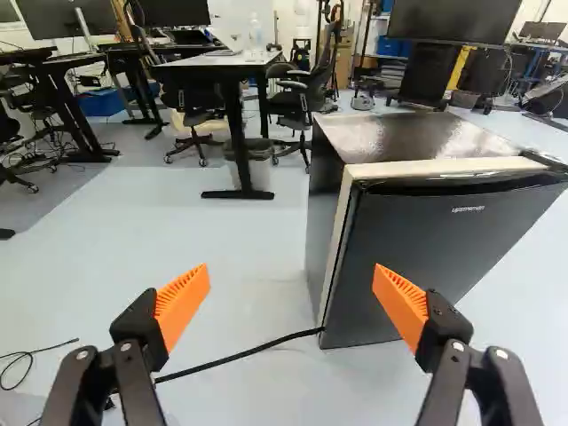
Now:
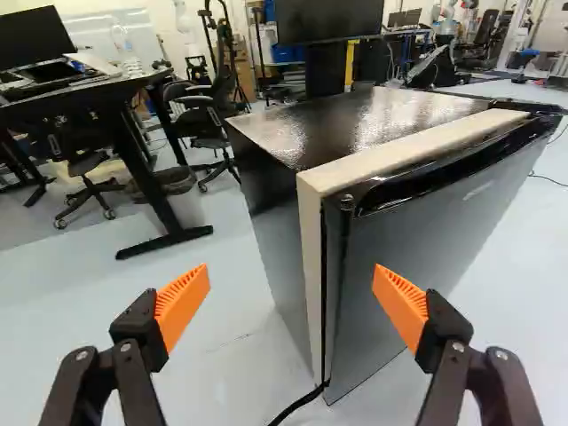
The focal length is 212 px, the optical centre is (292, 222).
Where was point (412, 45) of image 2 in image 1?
[541, 63]
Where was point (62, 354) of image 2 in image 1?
[154, 247]
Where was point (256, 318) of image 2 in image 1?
[287, 271]
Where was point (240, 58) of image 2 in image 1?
[343, 44]
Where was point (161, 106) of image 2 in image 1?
[262, 82]
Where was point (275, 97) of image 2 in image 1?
[366, 89]
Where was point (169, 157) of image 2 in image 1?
[255, 127]
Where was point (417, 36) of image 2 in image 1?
[551, 54]
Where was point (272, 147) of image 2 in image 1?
[338, 144]
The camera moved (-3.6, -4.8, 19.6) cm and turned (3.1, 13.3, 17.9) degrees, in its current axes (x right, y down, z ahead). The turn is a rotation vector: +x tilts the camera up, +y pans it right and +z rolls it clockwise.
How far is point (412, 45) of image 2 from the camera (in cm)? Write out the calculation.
Same point in image 1: (541, 63)
Lens distortion: too large to triangulate
Depth by eye ≈ 493.5 cm
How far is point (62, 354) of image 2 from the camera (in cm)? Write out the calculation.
Same point in image 1: (154, 247)
Lens distortion: too large to triangulate
Depth by eye ≈ 86.8 cm
